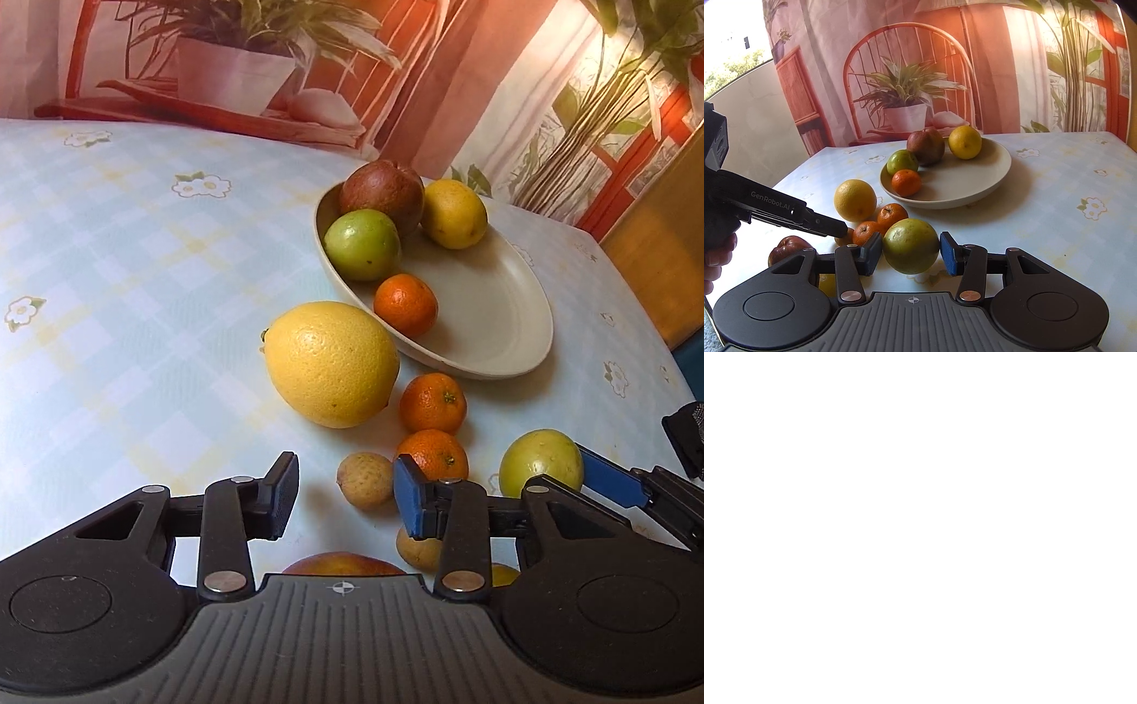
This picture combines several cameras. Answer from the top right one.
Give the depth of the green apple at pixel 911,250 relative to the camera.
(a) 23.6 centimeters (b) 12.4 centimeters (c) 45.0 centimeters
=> (b) 12.4 centimeters
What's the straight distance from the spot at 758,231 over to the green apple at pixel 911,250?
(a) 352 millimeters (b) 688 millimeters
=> (a) 352 millimeters
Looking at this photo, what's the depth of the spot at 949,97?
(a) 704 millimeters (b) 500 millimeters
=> (b) 500 millimeters
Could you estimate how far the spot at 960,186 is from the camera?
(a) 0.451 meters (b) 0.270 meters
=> (b) 0.270 meters
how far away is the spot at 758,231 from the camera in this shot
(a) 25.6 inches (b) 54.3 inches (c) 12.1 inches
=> (c) 12.1 inches
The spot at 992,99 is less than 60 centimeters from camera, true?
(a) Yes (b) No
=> (a) Yes
